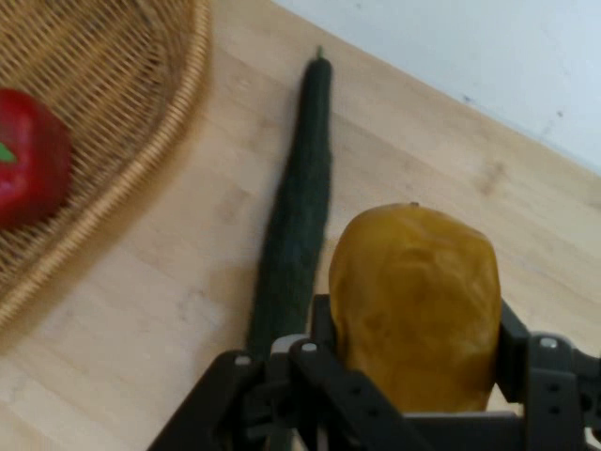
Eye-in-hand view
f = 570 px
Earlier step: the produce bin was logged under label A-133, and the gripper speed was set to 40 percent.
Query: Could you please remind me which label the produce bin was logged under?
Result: The produce bin was logged under label A-133.
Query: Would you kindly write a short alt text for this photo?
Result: A gripper holding a yellow-brown, fruit-like item beside a cucumber and a wicker basket on a wooden surface.
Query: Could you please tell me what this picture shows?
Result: A black gripper holds a rounded, yellow-brown item above a pale wooden surface, with a long dark green cucumber nearby and a wicker basket containing a shiny red item at the left.
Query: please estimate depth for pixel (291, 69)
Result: Approximately 38.6 centimetres.
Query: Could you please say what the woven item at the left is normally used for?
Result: It is normally used for holding or carrying things such as fruit and vegetables.
